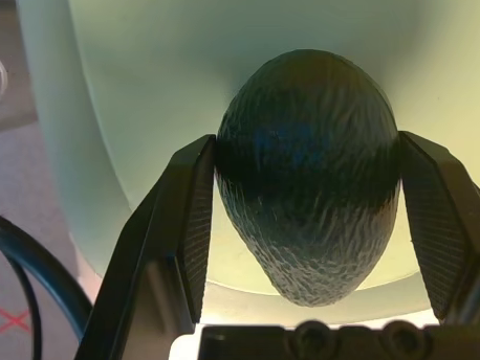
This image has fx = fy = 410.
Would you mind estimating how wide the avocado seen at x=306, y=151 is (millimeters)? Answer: 53 millimeters
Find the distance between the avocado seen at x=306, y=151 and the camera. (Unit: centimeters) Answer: 10.8 centimeters
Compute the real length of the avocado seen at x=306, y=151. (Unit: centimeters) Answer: 8.1 centimeters
